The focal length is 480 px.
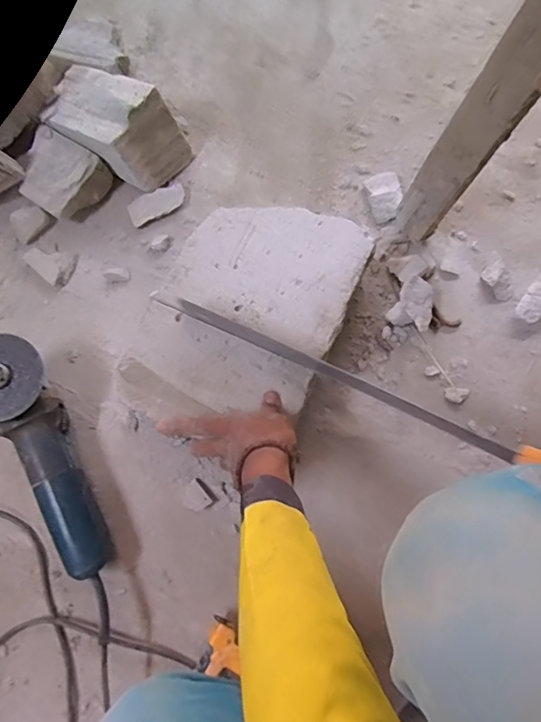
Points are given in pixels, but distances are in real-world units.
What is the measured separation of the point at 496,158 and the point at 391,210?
7.26 inches

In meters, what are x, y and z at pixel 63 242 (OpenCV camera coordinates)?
(-0.290, -0.167, 0.676)

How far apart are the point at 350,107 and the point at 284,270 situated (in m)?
0.330

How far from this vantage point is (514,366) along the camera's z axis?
2.075ft

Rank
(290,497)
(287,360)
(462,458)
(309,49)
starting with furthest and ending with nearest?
(309,49)
(462,458)
(287,360)
(290,497)

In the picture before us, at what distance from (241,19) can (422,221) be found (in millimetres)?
454

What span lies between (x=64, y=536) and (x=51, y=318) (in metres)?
0.281

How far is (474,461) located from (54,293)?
1.924ft

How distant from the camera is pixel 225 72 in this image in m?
0.737

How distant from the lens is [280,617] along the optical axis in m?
0.262

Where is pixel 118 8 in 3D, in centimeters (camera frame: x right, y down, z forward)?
(-23.9, -55.1, 75.5)

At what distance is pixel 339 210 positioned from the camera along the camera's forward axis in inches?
27.07

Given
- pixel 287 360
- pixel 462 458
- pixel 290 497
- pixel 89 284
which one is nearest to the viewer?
pixel 290 497

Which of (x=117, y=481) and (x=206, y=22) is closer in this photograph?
(x=117, y=481)

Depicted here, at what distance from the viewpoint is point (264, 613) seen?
10.41 inches

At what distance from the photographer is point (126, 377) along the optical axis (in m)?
0.530

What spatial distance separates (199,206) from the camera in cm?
68.6

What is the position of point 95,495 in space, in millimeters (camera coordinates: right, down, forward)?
(-215, 165, 593)

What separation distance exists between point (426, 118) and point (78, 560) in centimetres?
75.4

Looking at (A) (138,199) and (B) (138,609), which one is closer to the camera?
(B) (138,609)

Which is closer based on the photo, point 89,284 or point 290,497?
point 290,497

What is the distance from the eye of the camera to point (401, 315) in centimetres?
61.8

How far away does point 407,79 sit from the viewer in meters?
0.725
